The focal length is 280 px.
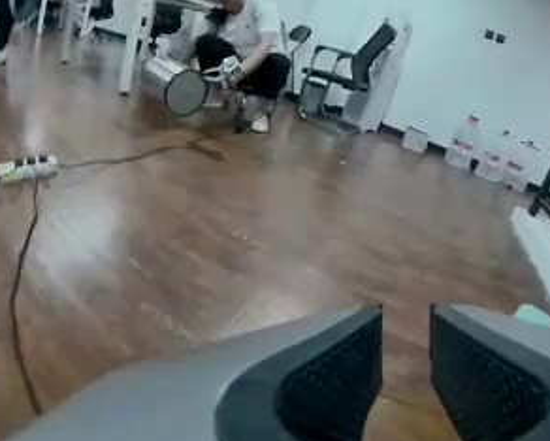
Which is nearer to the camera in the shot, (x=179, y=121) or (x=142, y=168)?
(x=142, y=168)

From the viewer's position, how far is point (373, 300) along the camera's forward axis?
0.747 metres

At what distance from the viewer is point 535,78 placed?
168.1 cm

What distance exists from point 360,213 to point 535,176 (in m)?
2.413

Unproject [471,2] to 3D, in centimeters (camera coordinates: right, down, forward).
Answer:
(170.5, -211.9, 176.9)

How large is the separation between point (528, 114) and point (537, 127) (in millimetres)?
174

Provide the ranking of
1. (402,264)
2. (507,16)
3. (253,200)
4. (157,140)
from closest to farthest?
1. (402,264)
2. (253,200)
3. (157,140)
4. (507,16)

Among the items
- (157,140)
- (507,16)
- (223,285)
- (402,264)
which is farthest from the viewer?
(507,16)

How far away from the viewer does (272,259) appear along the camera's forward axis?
0.854 meters

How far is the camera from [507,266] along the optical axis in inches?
36.55

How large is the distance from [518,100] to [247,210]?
8.945 ft

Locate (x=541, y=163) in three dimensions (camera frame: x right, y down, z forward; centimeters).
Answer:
(259.1, -50.8, 193.9)

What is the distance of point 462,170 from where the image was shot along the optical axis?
2.181 metres

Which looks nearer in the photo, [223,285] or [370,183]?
[223,285]

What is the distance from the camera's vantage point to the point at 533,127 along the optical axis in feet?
6.123

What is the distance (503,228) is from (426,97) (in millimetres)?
1792

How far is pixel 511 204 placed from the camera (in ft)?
5.372

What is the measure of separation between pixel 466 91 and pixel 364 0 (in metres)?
1.402

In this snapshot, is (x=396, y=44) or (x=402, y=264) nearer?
(x=402, y=264)

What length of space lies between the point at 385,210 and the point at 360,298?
1.974 feet

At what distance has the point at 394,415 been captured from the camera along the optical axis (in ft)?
1.570

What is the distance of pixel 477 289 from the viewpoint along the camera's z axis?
2.626 ft

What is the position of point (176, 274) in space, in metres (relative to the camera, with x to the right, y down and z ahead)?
(-0.246, 0.133, 0.758)
